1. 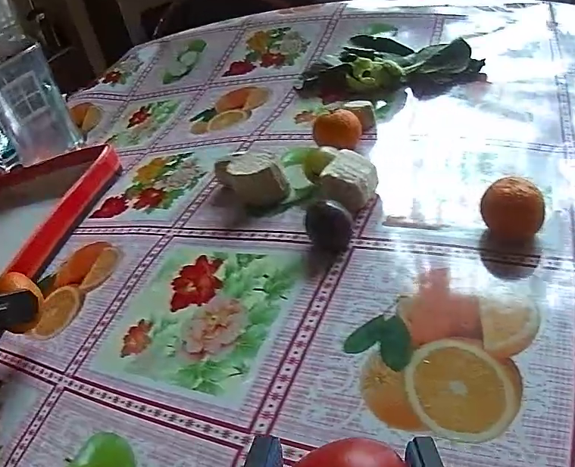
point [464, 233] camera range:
0.235 metres.
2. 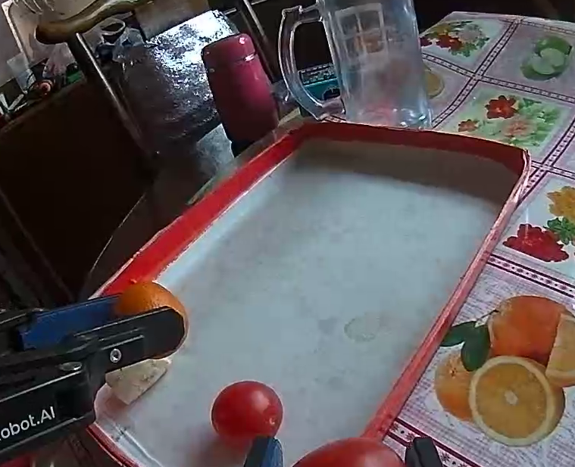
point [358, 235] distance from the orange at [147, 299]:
0.156 metres.
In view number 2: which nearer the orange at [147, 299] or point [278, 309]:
The orange at [147, 299].
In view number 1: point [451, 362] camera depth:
0.174 metres.
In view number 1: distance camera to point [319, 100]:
0.420 metres.
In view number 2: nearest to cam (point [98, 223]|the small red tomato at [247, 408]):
The small red tomato at [247, 408].
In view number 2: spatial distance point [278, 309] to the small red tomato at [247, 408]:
0.089 metres.
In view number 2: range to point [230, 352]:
0.256 metres.
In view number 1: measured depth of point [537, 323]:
0.177 metres.
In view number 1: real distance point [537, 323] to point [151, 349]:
0.185 metres.
